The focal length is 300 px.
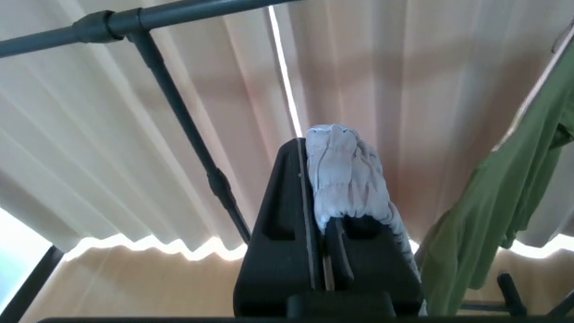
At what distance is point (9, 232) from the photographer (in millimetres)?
1406

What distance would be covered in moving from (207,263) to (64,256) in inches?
33.82

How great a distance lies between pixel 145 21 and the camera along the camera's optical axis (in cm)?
33.3

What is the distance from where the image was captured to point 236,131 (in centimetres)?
86.8

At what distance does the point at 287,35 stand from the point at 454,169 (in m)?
0.583

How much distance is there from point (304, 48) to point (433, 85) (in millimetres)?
301

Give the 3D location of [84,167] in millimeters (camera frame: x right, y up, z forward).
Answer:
(-717, -21, 1069)

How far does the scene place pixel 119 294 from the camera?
139.7 centimetres

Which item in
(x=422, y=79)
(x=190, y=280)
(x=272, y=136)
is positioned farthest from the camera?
(x=190, y=280)

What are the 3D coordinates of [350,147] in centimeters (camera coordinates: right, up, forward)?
(2.2, 0.5, 10.6)

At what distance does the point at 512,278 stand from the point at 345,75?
3.124 ft

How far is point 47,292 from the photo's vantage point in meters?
1.502

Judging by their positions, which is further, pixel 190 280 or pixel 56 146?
pixel 190 280

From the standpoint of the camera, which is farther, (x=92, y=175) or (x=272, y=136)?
(x=92, y=175)

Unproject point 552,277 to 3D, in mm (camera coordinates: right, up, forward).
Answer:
(892, -392, 1020)

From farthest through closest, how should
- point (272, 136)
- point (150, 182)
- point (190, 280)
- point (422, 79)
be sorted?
point (190, 280) → point (150, 182) → point (272, 136) → point (422, 79)

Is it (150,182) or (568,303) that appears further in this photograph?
(150,182)

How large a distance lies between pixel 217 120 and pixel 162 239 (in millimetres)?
851

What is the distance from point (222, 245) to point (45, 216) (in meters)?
0.816

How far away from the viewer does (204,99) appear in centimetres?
77.5

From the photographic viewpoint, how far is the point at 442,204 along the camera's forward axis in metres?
0.962

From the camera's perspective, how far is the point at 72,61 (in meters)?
0.756

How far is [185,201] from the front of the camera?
114.5 centimetres
